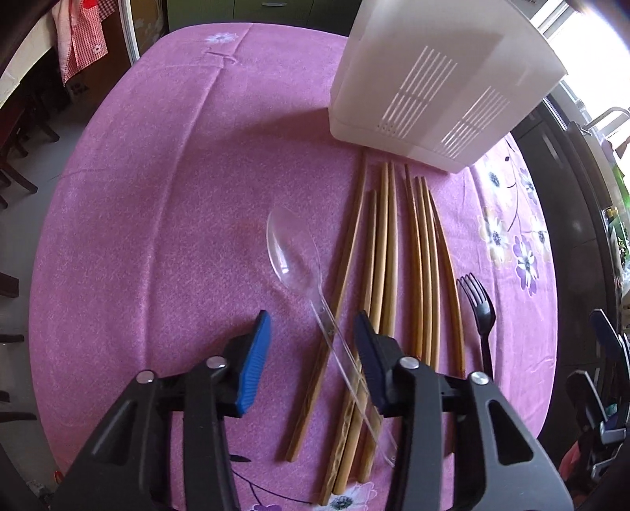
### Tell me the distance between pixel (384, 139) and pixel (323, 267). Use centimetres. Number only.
10.6

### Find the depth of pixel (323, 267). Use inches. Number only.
5.6

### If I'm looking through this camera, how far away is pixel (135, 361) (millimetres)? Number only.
103

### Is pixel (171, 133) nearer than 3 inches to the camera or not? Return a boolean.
false

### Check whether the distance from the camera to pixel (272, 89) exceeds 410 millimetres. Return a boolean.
false

